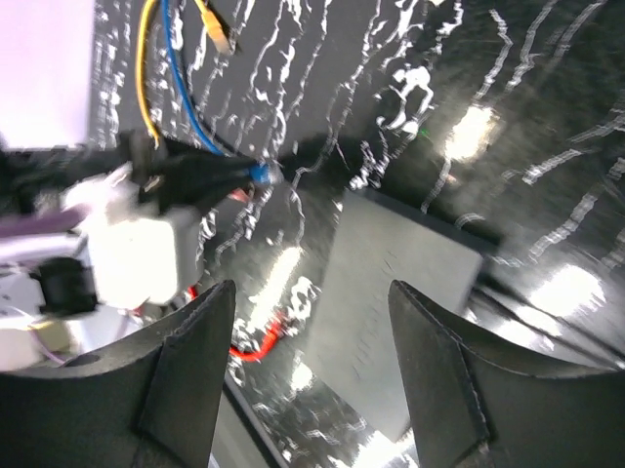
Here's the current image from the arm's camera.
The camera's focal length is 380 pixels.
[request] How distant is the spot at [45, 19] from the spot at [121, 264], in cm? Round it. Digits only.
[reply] 59
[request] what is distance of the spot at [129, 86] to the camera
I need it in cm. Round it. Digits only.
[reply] 52
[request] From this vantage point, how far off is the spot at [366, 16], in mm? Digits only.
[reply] 253
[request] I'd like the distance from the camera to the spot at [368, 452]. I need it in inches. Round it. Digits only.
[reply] 13
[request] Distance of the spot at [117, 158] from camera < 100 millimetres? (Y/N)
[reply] N
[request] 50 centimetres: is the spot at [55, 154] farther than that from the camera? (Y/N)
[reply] N
